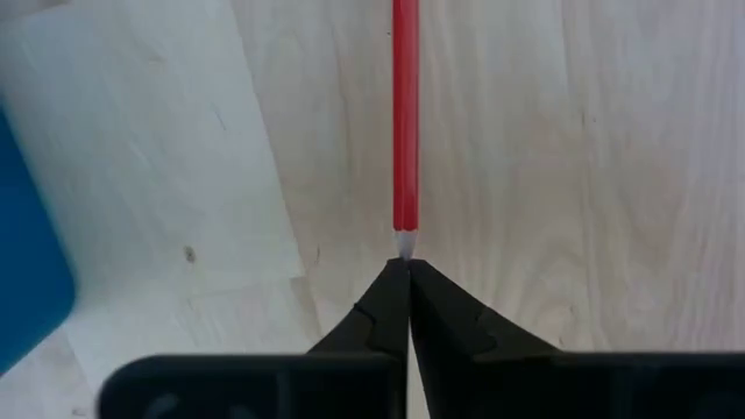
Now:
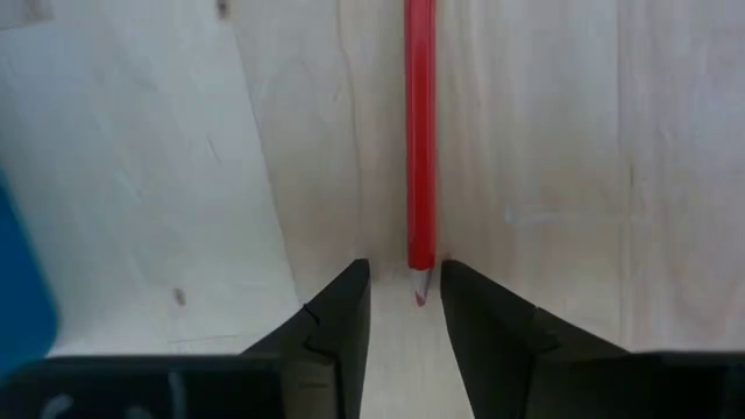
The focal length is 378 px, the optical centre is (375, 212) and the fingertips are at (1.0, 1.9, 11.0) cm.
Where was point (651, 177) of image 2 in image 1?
[599, 117]
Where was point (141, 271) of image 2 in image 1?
[154, 233]
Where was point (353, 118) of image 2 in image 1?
[340, 80]
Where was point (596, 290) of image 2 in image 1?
[562, 222]
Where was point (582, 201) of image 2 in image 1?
[542, 145]
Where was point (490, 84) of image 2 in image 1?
[457, 46]
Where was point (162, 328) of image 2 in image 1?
[176, 286]
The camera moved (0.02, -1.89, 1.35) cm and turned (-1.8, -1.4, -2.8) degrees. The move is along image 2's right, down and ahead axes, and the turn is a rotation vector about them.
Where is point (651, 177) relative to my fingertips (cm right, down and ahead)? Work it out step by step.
Same point in image 1: (599, 117)
Lens distortion: small
With the camera's turn undone = (599, 117) rotated by (1.8, 1.4, 2.8) degrees = (618, 114)
Parallax in y = 114 - 177 = -63 px
Pixels from centre = 114 - 212 = -98 px
Depth = (focal length * move down - pixels from centre * move ahead) / parallax = (378 * (-1.89) - (-98) * 1.35) / (-63) = (-714.42 - (-132.3)) / (-63) = -582.12 / (-63) = 9.2 cm
Right of the camera = (x - centre x) * depth / focal length = (651 - 375) * 9.2 / 378 = 6.7 cm
Down from the camera = (y - centre y) * depth / focal length = (177 - 212) * 9.2 / 378 = -0.9 cm
From the fingertips = (right, down, depth) - fingertips = (6.7, -0.9, 9.2) - (1.0, 1.9, 11.0) = (5.7, -2.8, -1.8) cm
Between the fingers? no
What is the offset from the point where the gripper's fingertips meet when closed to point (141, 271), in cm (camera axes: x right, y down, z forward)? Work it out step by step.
Same point in image 1: (154, 233)
Lens distortion: small
With the camera's turn undone = (154, 233) rotated by (1.8, 1.4, 2.8) degrees = (166, 210)
Parallax in y = 210 - 271 = -61 px
Pixels from centre = 210 - 212 = -2 px
Depth = (focal length * move down - pixels from centre * move ahead) / parallax = (378 * (-1.89) - (-2) * 1.35) / (-61) = (-714.42 - (-2.7)) / (-61) = -711.72 / (-61) = 11.7 cm
Right of the camera = (x - centre x) * depth / focal length = (141 - 375) * 11.7 / 378 = -7.2 cm
Down from the camera = (y - centre y) * depth / focal length = (271 - 212) * 11.7 / 378 = 1.8 cm
From the fingertips = (right, down, depth) - fingertips = (-7.2, 1.8, 11.7) - (1.0, 1.9, 11.0) = (-8.2, -0.1, 0.7) cm
Between the fingers? no
